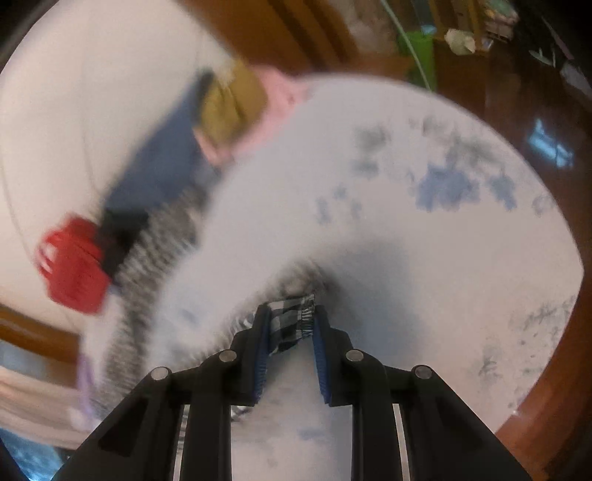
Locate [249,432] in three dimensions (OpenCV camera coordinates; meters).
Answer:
(-0.049, 0.210, 0.199)

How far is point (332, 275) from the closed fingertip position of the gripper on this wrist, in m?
0.105

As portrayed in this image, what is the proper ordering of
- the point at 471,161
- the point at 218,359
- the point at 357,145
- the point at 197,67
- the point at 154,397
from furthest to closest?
the point at 197,67, the point at 357,145, the point at 471,161, the point at 218,359, the point at 154,397

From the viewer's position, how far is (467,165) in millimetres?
184

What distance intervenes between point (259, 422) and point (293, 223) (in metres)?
0.239

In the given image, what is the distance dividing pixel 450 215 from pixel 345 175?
133 millimetres

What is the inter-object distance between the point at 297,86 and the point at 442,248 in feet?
1.361

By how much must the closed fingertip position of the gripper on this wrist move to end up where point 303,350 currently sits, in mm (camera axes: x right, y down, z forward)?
(11, 63, 83)

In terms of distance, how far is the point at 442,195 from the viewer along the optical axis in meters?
0.193

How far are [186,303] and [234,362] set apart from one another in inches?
11.33

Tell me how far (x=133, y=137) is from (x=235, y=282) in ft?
2.344

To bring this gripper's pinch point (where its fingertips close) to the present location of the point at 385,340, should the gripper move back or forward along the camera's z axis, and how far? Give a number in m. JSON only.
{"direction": "forward", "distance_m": 0.047}

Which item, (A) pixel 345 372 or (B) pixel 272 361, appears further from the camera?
(B) pixel 272 361

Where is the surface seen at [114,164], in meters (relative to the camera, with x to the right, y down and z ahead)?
(-0.629, -0.307, 0.588)

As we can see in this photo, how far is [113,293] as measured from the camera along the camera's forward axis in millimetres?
525

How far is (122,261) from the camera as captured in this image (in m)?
0.380

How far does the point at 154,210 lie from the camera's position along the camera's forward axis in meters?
0.399

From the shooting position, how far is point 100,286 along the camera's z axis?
1.744ft

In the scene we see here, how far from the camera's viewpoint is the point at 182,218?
0.405 metres

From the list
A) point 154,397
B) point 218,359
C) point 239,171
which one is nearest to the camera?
point 154,397

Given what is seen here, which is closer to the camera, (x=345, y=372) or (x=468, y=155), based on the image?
(x=345, y=372)

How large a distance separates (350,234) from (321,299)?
7.3 centimetres

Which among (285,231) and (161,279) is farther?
(161,279)

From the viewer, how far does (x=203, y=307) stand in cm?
30.1

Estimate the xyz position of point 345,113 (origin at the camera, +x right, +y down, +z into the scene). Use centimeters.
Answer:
(8.5, -21.9, 30.7)

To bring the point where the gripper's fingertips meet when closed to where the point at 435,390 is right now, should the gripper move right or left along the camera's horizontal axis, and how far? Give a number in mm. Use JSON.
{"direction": "right", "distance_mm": 46}

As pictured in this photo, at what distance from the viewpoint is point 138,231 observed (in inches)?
15.57
